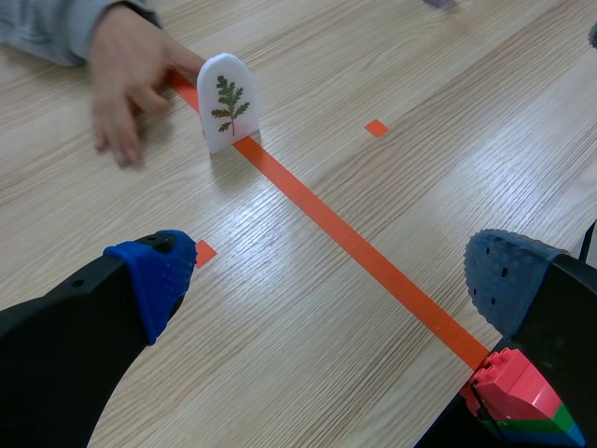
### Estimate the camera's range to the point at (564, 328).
~7.8 cm

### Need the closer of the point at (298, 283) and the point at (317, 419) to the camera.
the point at (317, 419)

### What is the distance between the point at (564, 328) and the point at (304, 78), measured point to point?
~38.6 cm

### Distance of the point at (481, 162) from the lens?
~35.7 cm

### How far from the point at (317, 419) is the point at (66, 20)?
~42.8 cm

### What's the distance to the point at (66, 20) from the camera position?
~35.7 cm

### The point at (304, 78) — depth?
~40.8 cm

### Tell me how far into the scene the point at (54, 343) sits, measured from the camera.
~6.7 cm

